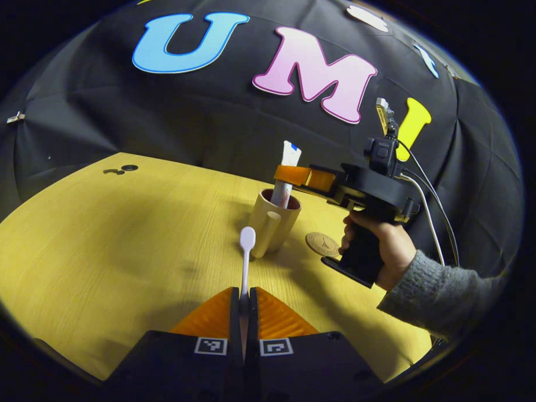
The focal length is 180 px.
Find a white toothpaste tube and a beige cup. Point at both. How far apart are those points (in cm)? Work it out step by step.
White toothpaste tube: at (279, 197), depth: about 28.1 cm
Beige cup: at (271, 222), depth: about 25.5 cm
Gap across the image: about 4.4 cm
Depth gap = 28.1 - 25.5 = 2.6 cm
Total distance = sqrt(gap across the image^2 + depth gap^2) = sqrt(4.4^2 + 2.6^2) = 5.1 cm
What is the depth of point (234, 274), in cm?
25.1
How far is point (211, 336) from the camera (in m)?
0.074
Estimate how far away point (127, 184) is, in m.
0.379
